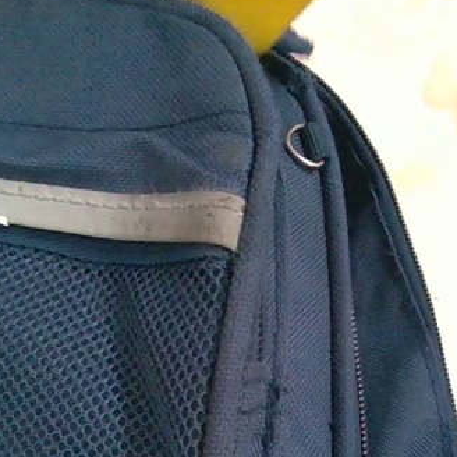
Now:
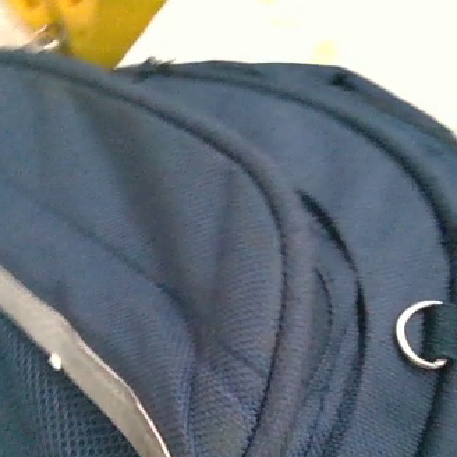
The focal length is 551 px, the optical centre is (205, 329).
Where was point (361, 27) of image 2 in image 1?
[334, 57]
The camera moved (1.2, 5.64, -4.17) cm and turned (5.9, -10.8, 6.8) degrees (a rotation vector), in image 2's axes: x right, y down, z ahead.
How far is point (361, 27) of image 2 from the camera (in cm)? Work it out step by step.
In image 1: (334, 57)
Lens distortion: small
Without the rotation = (334, 57) rotated by (-5.9, 10.8, -6.8) degrees = (410, 92)
Disparity in y = 92 - 27 = 65 px
Pixels from centre = 92 - 329 = -237 px
Depth = (focal length * move down - pixels from centre * move ahead) / disparity = (551 * 5.64 - (-237) * (-4.17)) / 65 = (3107.64 - 988.29) / 65 = 2119.35 / 65 = 32.6 cm
